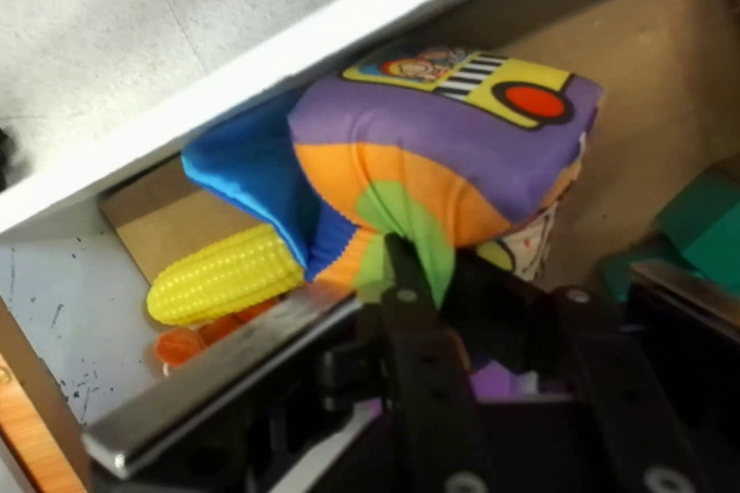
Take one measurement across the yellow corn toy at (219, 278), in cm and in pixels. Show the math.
True size ≈ 3.2 cm
Edges: (206, 246), (234, 312)
Size in the image = √((234 − 206)² + (312 − 246)²) = 72 px
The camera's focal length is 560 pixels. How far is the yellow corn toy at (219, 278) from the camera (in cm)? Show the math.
Distance from the camera = focal length × true size ÷ size in the image = 560 × 3.2 ÷ 72 = 24.9 cm
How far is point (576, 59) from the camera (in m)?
0.210
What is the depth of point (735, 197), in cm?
19.5
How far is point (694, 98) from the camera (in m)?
0.207
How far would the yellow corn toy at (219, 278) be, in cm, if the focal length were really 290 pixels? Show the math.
Distance from the camera = focal length × true size ÷ size in the image = 290 × 3.2 ÷ 72 = 12.9 cm
